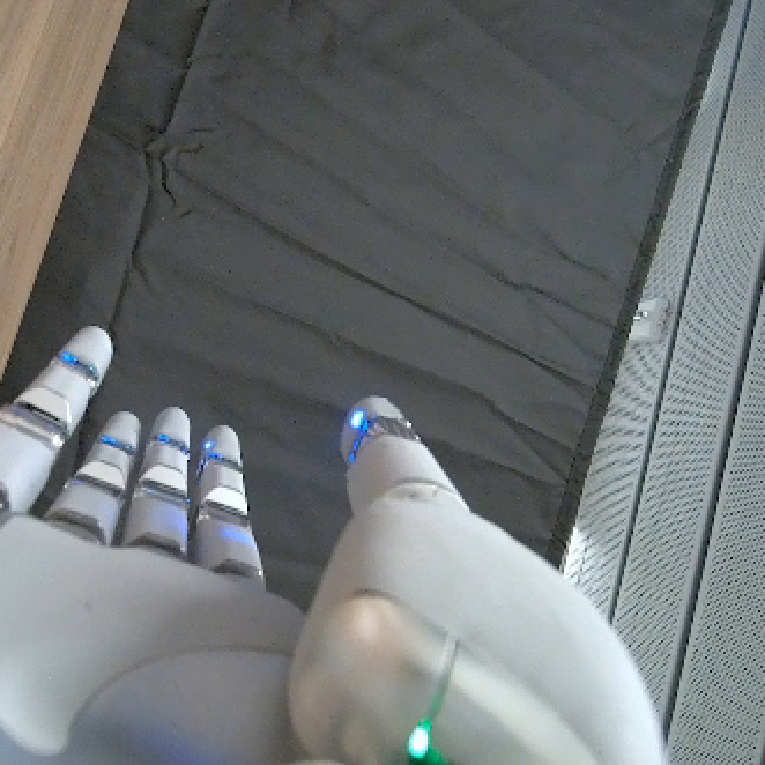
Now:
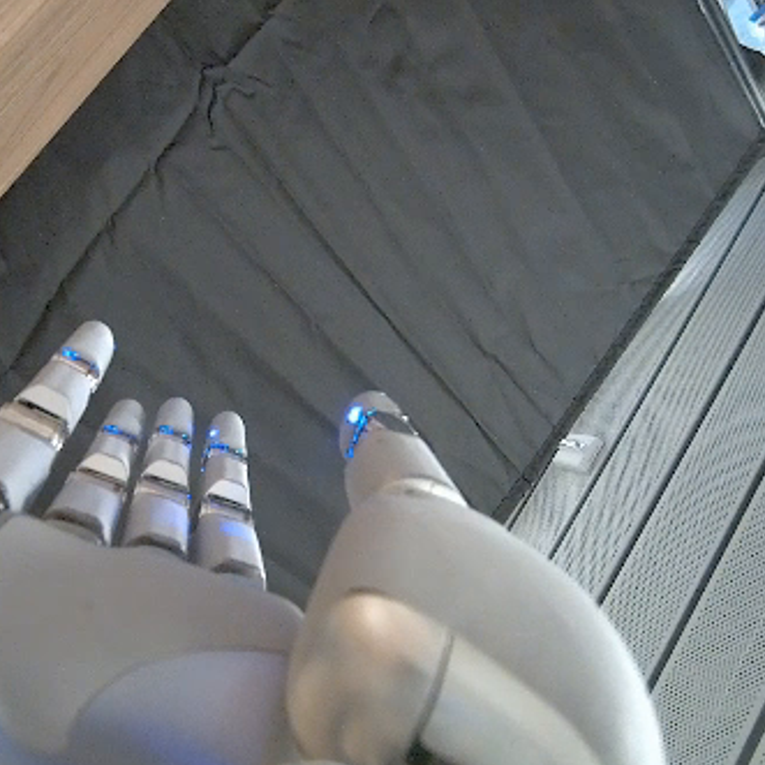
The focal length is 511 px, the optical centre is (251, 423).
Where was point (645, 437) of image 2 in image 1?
[713, 284]
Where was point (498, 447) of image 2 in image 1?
[562, 373]
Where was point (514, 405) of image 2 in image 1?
[565, 325]
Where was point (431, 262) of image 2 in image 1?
[429, 221]
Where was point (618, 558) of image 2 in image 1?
[727, 411]
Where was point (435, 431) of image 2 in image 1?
[489, 385]
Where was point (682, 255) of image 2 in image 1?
[696, 92]
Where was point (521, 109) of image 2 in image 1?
[470, 27]
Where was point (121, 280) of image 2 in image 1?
[138, 381]
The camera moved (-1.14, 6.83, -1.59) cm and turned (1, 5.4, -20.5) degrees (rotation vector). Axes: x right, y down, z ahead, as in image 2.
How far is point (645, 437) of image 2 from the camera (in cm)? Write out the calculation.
Same point in image 1: (713, 284)
Lens distortion: small, but non-square pixels can throw off triangulation
Estimated depth ~ 156.8 cm
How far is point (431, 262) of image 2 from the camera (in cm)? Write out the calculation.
Same point in image 1: (429, 221)
Lens distortion: small, but non-square pixels can throw off triangulation
Estimated depth ~ 80.1 cm
